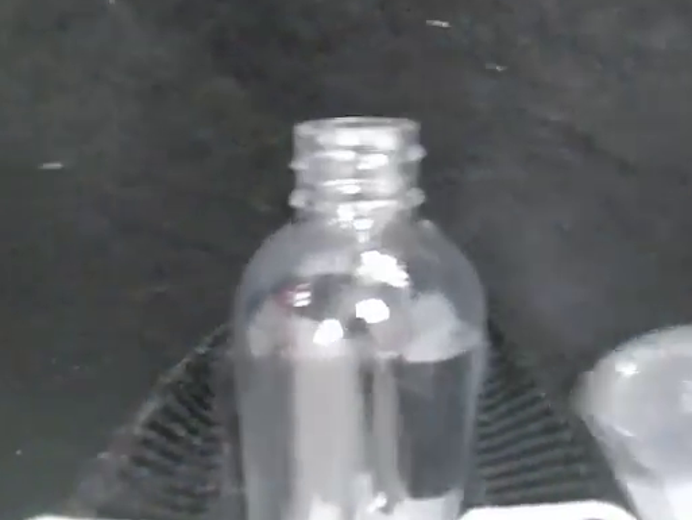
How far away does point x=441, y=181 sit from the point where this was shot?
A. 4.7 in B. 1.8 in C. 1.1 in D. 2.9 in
A. 4.7 in

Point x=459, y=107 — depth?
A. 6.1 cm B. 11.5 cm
B. 11.5 cm

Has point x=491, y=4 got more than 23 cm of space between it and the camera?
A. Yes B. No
B. No

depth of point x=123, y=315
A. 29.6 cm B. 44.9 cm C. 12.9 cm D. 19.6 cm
C. 12.9 cm

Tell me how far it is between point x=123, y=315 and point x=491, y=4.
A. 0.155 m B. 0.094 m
B. 0.094 m

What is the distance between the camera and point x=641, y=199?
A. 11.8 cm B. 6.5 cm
A. 11.8 cm

